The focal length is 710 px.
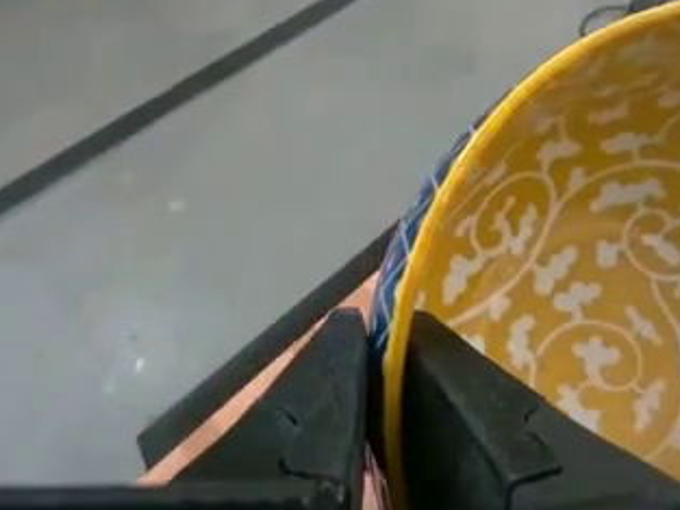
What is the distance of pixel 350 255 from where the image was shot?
4.804ft

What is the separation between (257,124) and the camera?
5.430ft

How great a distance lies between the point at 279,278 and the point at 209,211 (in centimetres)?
23.4

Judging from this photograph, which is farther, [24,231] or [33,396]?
[24,231]

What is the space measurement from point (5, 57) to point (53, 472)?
44.16 inches

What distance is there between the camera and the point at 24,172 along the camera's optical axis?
1.586 meters

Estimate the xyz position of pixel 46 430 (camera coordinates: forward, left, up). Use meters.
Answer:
(1.271, 0.533, -0.318)

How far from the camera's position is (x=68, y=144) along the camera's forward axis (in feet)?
5.338

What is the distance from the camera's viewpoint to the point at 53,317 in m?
1.393

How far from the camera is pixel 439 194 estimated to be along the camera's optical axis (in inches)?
3.89

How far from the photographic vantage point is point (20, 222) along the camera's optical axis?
1517 millimetres

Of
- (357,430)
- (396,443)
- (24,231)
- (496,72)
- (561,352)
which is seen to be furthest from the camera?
(496,72)

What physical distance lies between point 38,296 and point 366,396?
147.6cm

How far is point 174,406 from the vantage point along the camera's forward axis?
129.0 centimetres

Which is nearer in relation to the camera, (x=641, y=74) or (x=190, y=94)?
(x=641, y=74)

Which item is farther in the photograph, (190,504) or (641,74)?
(641,74)

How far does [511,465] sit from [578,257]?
3.44 inches

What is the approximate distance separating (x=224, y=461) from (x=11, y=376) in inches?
56.06

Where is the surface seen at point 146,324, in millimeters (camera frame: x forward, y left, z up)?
(1385, 383, -136)

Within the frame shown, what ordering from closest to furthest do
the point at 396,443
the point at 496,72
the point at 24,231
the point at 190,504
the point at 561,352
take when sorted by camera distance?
the point at 190,504 → the point at 396,443 → the point at 561,352 → the point at 24,231 → the point at 496,72

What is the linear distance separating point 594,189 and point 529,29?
182.5cm

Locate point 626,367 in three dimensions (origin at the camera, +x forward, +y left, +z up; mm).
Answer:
(146, -58, -23)

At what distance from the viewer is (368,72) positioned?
1741 millimetres
